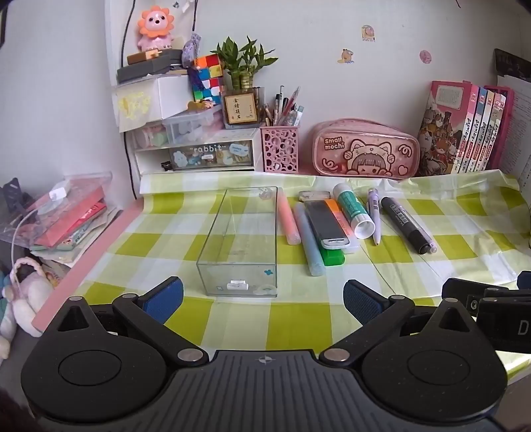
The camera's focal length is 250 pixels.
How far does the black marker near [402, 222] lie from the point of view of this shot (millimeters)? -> Its depth is about 299 millimeters.
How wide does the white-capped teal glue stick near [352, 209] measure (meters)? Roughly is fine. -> Best guess: 0.03 meters.
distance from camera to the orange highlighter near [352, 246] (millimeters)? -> The orange highlighter near [352, 246] sits about 271 millimeters away.
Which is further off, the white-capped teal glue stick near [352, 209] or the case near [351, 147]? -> The case is the farther one.
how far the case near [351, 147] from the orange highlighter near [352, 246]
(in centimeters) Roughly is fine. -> Straight line: 23 centimeters.
